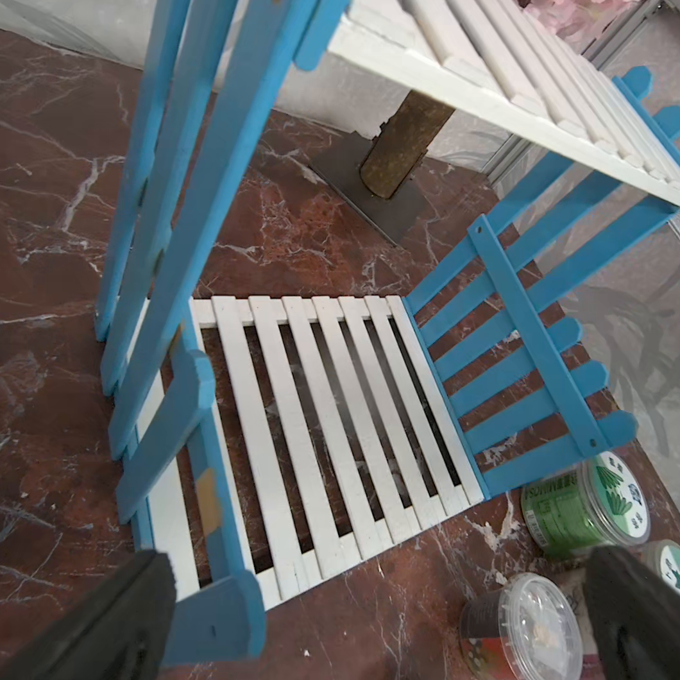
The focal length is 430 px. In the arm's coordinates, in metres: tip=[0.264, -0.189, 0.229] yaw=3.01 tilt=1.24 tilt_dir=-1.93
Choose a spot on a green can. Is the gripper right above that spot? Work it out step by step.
Green can: at (584, 508)
Where the gripper would land: (269, 613)
Error right in the picture ~ 0.320 m
Error up in the picture ~ 0.111 m
Picture right, in the arm's axes = (cos(yaw), sin(yaw)) = (cos(3.01), sin(3.01)) = (-0.991, 0.131)
Picture up, in the arm's axes = (-sin(yaw), cos(yaw)) = (-0.131, -0.991)
Move = error right * picture right + error up * picture up = 0.320 * (-0.991, 0.131) + 0.111 * (-0.131, -0.991) = (-0.332, -0.068) m
New position = tip + move = (0.264, -0.189) + (-0.332, -0.068) = (-0.068, -0.257) m
Length of the move = sqrt((-0.332)**2 + (-0.068)**2) = 0.339 m
Lined up (within 0.02 m)? 0.339 >= 0.02, so no
